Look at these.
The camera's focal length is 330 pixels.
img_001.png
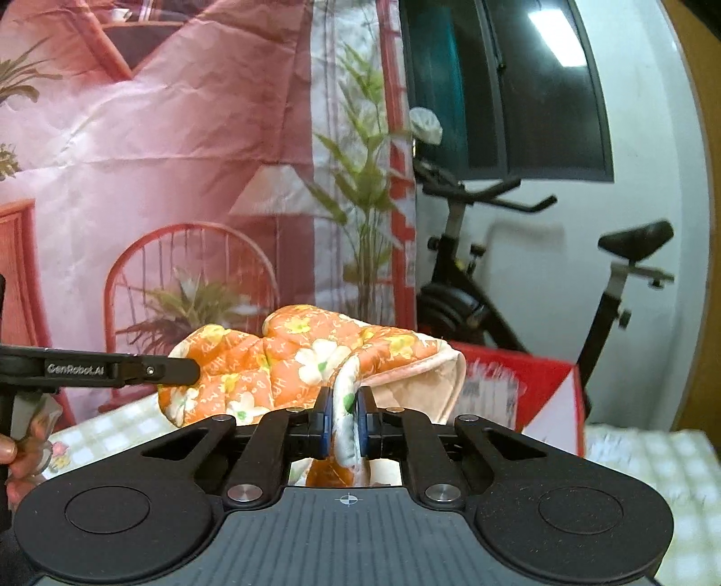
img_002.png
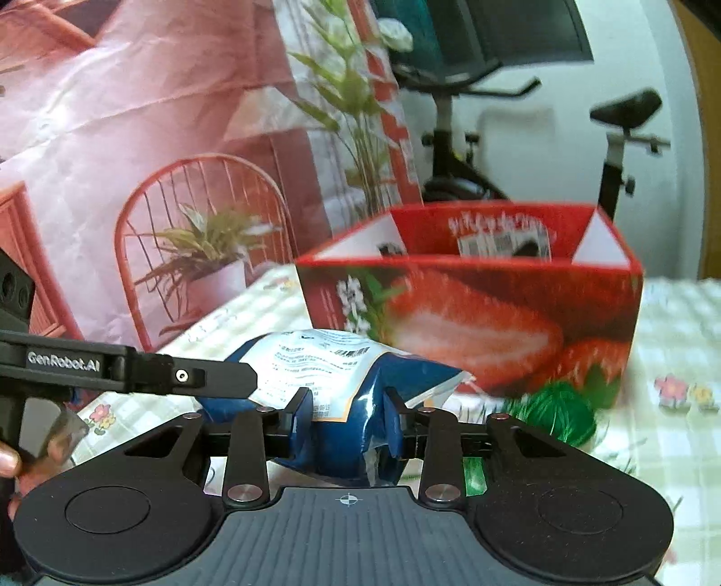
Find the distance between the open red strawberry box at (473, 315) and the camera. Depth: 248mm.
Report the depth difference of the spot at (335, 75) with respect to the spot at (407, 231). Around 268mm deeper.
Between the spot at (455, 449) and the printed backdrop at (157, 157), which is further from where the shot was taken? The printed backdrop at (157, 157).
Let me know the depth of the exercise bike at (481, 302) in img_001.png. 1059mm from the camera.
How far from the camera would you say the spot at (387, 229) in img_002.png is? Looks like 470mm.
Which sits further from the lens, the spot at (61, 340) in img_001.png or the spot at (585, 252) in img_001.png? My answer is the spot at (585, 252) in img_001.png.
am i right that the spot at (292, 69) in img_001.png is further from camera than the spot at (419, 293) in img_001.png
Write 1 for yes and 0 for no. 0
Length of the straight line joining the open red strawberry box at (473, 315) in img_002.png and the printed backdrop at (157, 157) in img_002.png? It's about 635mm.
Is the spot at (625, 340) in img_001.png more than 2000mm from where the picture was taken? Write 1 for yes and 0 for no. 0
